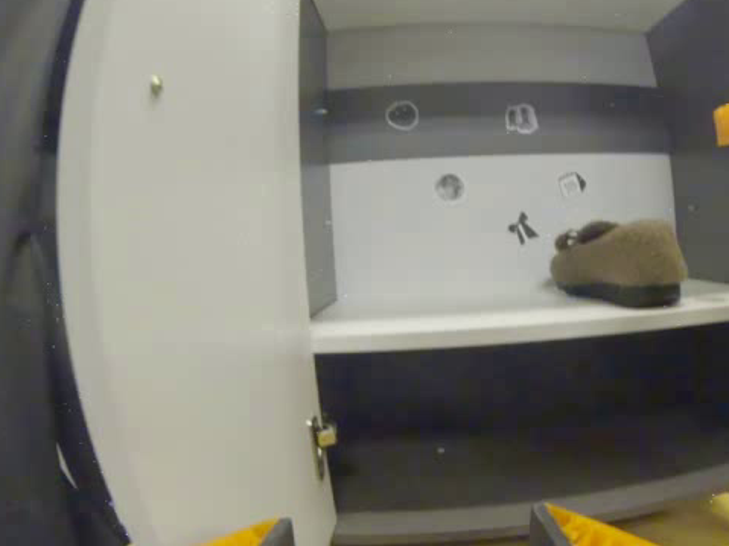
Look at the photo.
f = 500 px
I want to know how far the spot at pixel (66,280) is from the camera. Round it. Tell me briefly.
About 14 centimeters from the camera.
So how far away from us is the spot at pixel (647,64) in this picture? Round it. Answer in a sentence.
The camera is 55 centimeters from the spot at pixel (647,64).
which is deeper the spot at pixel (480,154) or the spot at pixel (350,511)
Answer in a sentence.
The spot at pixel (480,154), it's more distant.
